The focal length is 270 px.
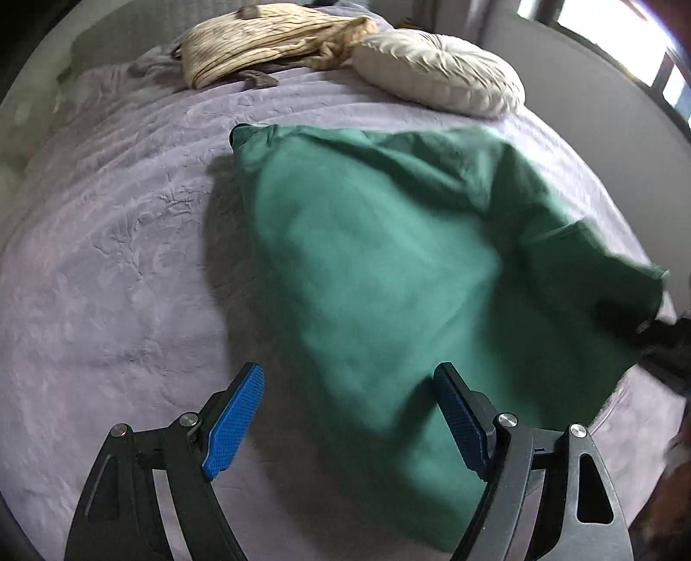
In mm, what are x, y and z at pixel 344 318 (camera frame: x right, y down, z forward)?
(-1, 14, 146)

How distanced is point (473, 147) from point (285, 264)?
202mm

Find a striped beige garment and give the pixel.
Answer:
[268, 39]

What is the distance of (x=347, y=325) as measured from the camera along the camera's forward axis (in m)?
0.144

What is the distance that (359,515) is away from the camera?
0.449 feet

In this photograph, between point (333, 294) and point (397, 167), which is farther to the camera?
point (397, 167)

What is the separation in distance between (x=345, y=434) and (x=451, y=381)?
0.062 m

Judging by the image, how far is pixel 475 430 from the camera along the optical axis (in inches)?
2.86

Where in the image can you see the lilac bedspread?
[108,281]

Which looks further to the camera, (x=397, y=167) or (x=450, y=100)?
(x=450, y=100)

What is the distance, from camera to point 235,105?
1.123 feet

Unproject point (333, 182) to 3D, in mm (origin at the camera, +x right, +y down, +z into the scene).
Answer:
(-10, -82, 185)

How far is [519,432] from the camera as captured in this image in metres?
0.062

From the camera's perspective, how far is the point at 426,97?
371mm

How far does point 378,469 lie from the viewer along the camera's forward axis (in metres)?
0.114

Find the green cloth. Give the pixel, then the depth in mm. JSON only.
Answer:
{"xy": [388, 268], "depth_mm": 162}

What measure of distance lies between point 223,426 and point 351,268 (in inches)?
4.37

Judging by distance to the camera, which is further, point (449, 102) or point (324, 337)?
point (449, 102)

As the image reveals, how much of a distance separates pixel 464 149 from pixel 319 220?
156 mm

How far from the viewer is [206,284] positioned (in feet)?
0.665
